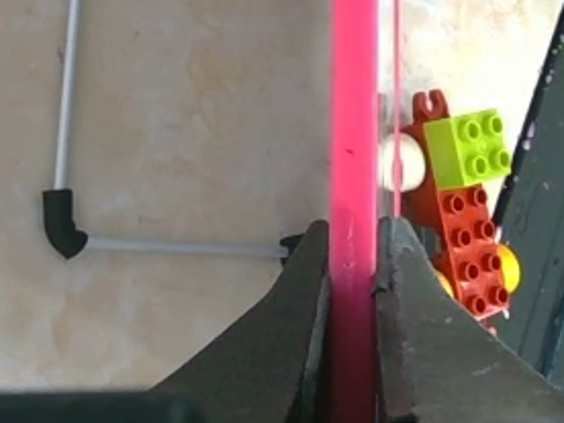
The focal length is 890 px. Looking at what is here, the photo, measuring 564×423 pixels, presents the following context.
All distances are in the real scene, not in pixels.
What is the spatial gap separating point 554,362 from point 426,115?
334 mm

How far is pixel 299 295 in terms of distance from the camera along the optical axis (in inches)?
4.36

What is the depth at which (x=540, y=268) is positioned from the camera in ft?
1.569

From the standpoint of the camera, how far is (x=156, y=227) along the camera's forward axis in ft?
1.171

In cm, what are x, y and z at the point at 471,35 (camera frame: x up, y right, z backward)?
(9.5, 10.2, -46.4)

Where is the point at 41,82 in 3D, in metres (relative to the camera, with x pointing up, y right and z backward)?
(0.049, -0.089, -0.335)

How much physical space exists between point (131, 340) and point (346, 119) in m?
0.245

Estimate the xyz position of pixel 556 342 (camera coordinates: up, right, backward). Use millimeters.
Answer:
(-70, 149, -475)

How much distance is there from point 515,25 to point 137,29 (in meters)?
0.232

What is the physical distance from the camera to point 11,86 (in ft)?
1.076

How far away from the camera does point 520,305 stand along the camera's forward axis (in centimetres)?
46.7

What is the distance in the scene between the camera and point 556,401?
0.076 metres

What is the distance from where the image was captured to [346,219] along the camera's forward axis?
0.119m

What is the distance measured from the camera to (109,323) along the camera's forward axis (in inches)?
13.54

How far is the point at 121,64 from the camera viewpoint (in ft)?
1.155
